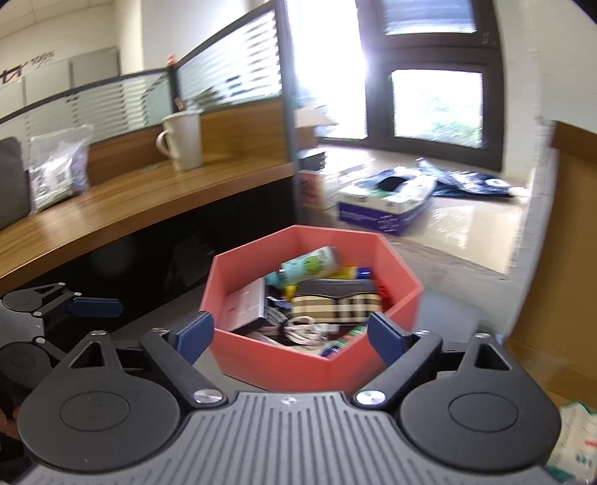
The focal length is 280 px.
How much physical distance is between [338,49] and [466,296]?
1.532 m

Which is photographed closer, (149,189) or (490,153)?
(149,189)

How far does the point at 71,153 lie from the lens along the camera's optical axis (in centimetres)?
60.2

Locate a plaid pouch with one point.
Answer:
(335, 307)

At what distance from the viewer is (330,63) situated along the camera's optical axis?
1377mm

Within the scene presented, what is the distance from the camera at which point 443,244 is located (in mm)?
418

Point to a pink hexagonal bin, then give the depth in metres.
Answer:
(276, 367), 0.239 metres

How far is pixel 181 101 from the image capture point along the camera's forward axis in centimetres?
82.8

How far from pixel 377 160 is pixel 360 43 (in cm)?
69.1

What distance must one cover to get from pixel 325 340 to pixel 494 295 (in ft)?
0.890

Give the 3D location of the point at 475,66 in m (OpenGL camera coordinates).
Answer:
(0.755, 0.767, -0.782)

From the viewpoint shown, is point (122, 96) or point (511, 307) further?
point (122, 96)

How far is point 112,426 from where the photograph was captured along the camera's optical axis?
4.1 cm

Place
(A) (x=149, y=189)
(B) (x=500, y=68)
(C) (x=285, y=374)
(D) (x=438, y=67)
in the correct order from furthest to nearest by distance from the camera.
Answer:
(D) (x=438, y=67), (B) (x=500, y=68), (A) (x=149, y=189), (C) (x=285, y=374)

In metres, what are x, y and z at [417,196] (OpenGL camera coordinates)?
(0.233, 0.103, -0.483)

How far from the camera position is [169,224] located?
0.934 metres

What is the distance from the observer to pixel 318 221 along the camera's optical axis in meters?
0.591

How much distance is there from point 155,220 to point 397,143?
4.076 ft

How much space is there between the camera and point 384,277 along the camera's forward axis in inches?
14.82
